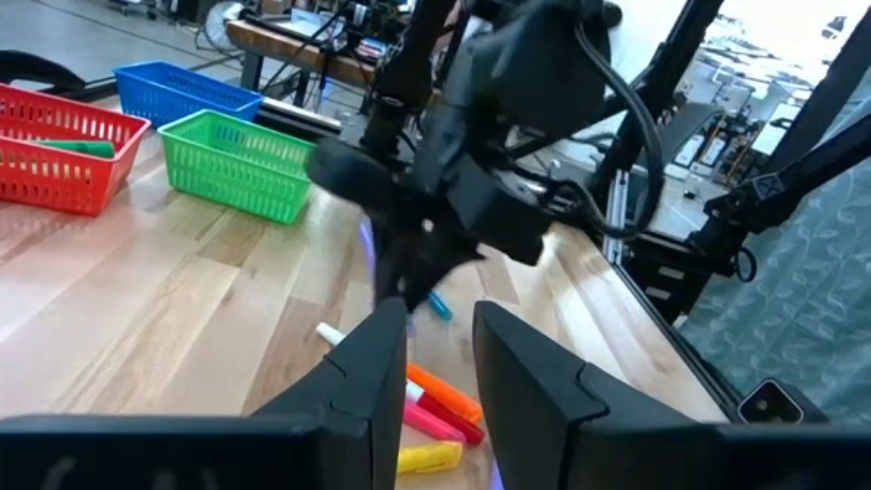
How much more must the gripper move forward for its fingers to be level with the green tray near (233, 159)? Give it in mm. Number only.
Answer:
351
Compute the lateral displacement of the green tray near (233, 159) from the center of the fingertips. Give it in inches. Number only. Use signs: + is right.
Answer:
-6.8
